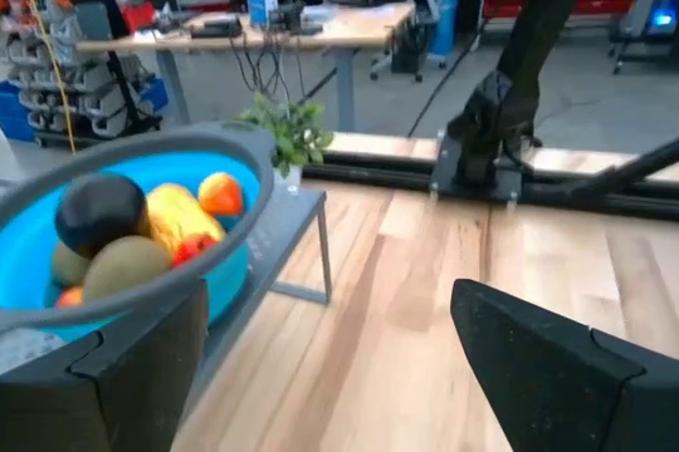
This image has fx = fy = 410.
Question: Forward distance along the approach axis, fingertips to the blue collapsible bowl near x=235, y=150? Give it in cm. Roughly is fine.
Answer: 21 cm.

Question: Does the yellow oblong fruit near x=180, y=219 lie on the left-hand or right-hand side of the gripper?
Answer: Left.

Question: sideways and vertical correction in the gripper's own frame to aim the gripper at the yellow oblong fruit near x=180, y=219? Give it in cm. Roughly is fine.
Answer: 9 cm left; 3 cm down.

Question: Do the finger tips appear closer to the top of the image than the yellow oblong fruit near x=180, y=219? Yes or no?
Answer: No.

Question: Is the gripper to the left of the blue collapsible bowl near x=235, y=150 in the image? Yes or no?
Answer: No.

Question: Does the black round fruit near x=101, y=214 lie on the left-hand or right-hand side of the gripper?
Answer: Left.

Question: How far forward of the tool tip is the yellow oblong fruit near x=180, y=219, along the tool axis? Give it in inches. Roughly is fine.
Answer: 7 in.

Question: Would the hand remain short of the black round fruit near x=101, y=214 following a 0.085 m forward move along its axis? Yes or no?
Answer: Yes.

